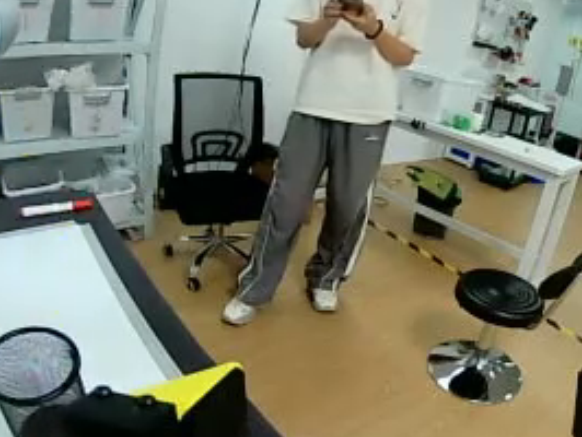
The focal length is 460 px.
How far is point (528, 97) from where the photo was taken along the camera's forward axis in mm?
4469

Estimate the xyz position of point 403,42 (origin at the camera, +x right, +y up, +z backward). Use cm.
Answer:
(36.5, 60.3, -145.8)

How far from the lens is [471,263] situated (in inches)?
96.26

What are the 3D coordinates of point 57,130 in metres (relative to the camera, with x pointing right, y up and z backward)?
(-1.119, 0.392, -1.949)

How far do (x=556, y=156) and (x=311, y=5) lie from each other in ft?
4.349

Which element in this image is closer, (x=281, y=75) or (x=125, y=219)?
(x=125, y=219)

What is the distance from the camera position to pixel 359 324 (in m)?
1.872

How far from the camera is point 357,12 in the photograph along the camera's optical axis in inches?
49.64

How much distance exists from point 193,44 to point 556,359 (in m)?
2.408

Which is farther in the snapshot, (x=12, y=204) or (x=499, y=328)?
(x=499, y=328)

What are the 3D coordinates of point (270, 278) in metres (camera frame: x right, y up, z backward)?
(-0.083, -0.228, -1.760)

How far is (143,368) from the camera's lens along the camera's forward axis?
0.449 m

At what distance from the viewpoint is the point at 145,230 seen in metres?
2.261

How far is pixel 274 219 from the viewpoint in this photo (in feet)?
5.482

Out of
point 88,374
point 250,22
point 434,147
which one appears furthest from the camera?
point 434,147

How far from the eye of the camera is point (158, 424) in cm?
6.6

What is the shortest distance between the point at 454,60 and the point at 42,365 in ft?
13.571

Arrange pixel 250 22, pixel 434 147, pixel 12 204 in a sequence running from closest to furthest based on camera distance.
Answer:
1. pixel 12 204
2. pixel 250 22
3. pixel 434 147

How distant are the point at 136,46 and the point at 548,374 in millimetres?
2224

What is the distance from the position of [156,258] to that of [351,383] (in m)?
1.100

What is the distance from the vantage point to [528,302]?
1.361 m

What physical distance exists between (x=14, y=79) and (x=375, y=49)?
165.4 cm

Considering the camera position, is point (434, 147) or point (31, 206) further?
point (434, 147)
